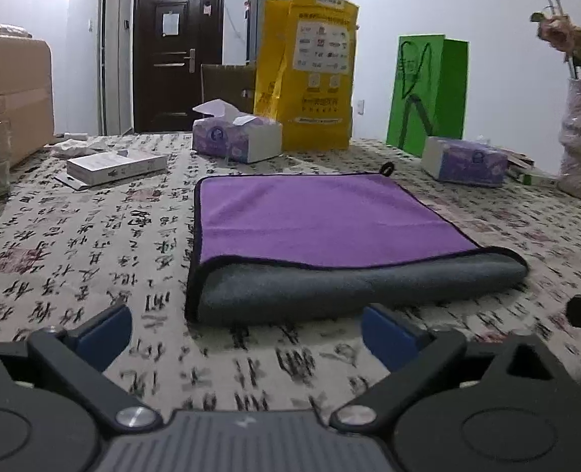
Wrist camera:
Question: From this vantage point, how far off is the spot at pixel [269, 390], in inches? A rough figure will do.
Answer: 8 in.

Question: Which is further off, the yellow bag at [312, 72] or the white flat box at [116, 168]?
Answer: The yellow bag.

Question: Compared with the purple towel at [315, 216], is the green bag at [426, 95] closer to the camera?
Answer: No.

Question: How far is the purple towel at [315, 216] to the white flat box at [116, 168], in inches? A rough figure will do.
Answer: 11 in.

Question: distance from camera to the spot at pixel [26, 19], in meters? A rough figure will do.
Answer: 2.00 m.

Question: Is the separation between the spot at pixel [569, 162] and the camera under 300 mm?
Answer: No.

